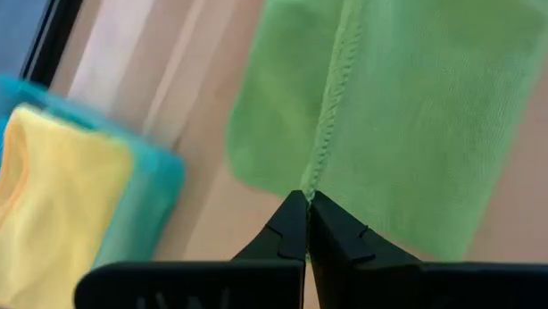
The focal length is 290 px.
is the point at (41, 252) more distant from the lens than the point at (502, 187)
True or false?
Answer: true
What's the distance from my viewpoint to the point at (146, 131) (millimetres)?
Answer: ~279 mm
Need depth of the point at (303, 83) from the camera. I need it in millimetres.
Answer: ~227 mm
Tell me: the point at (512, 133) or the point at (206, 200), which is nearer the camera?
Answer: the point at (512, 133)
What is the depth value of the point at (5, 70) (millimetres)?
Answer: ~333 mm
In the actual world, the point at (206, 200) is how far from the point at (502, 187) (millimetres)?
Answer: ~217 mm
